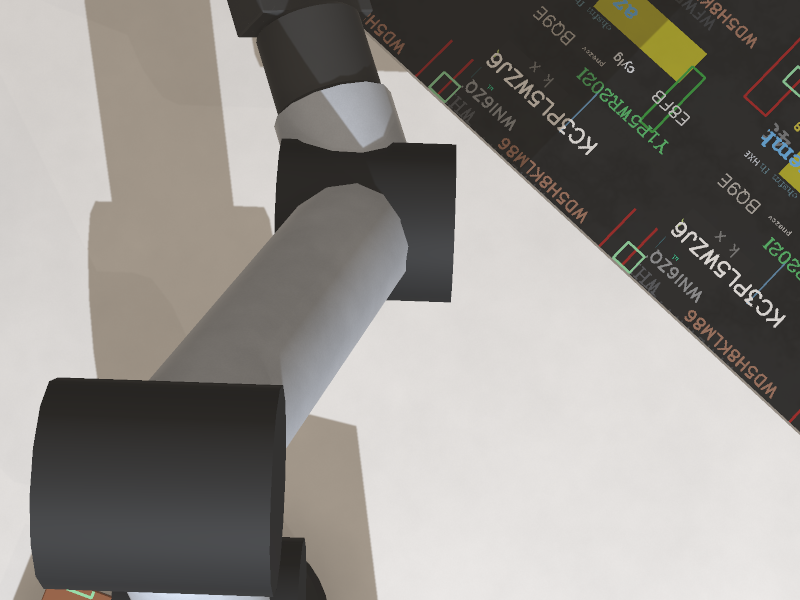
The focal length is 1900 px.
1. From the camera, how far is the point at (287, 183) (cm)? Use a full sentence.
Along the camera's viewing axis, the point at (287, 183) is 103.5 cm out.
2. camera to the point at (451, 201) distance pls
Answer in cm. Use a full sentence.
The z-distance from the camera to the point at (451, 201) is 103.3 cm.
3. Check: the point at (266, 34) nearer than 70 cm to camera?
no
4. Say whether the point at (565, 577) is located less than 90 cm from the camera that shot this.
no
5. What distance is the point at (93, 593) from the camera at (cm)? Use a full sentence.
From the look of it, the point at (93, 593) is 116.2 cm from the camera.
6. Range to the point at (389, 302) (cm)? Use a full sentence.
From the look of it, the point at (389, 302) is 123.6 cm from the camera.
